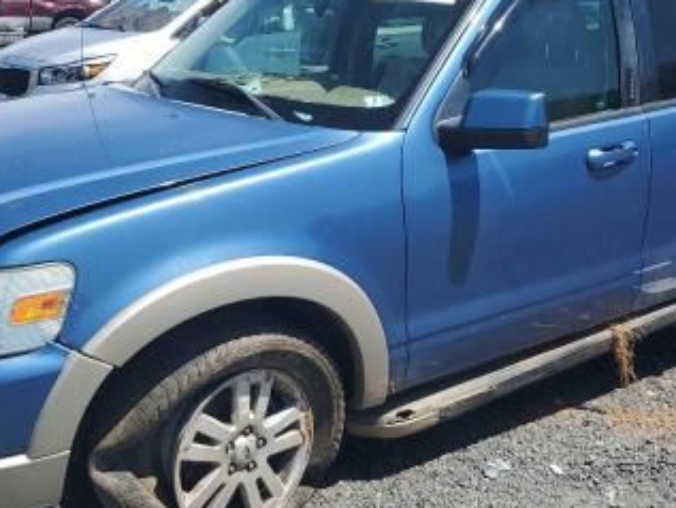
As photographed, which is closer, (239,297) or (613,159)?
(239,297)

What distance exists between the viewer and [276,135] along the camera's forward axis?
140 inches

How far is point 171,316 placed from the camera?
3084 millimetres

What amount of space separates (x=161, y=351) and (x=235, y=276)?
0.31 metres

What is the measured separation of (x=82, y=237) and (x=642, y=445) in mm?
2443

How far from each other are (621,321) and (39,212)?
2490 mm

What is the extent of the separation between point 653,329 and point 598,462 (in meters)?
0.71

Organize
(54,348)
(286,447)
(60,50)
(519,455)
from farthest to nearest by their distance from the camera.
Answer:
(60,50) → (519,455) → (286,447) → (54,348)

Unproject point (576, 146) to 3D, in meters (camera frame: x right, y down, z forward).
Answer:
(0.87, -0.39, 3.98)

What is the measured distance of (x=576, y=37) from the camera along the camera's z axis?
4.11 m

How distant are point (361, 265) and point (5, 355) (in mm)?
1134

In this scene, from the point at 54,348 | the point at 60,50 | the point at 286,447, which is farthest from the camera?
the point at 60,50

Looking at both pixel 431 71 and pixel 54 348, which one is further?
pixel 431 71

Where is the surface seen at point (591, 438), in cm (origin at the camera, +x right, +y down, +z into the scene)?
(101, 73, 435)

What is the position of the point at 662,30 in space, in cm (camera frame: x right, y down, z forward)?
(129, -89, 436)

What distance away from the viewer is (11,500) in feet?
9.88

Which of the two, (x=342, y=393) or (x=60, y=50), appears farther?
(x=60, y=50)

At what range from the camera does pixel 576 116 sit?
4048 mm

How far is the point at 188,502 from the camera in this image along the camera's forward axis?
10.9ft

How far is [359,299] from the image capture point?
3474 mm

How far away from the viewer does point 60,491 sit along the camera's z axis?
309cm

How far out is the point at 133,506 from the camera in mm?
3215

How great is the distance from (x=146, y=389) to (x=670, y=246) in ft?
7.58
